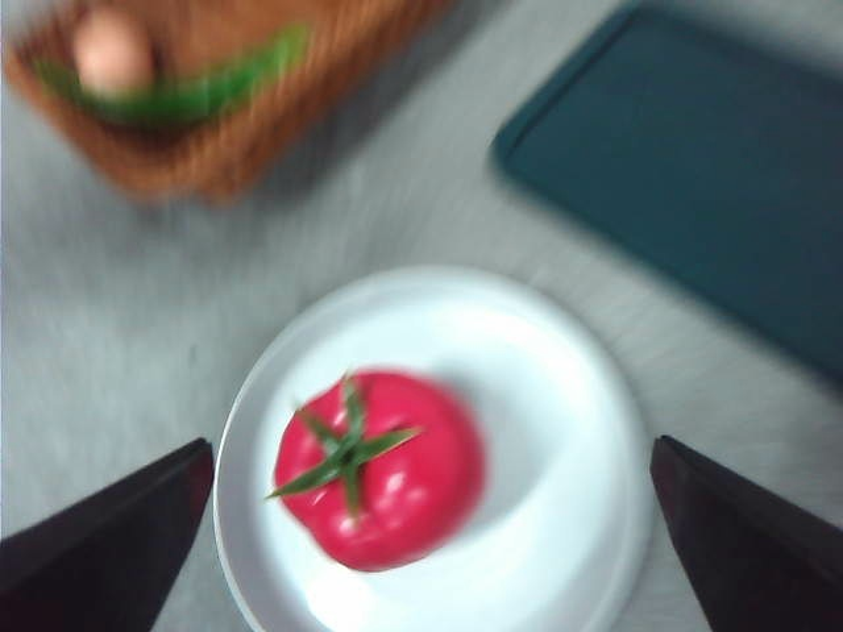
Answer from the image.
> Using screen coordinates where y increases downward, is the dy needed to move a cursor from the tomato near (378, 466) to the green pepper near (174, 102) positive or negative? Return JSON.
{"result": "negative"}
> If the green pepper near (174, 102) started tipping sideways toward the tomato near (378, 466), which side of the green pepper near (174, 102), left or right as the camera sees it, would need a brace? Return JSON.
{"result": "right"}
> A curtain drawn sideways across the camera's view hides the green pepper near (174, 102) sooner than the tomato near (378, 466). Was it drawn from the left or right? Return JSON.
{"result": "left"}
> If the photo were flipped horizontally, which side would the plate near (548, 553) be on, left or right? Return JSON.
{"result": "left"}
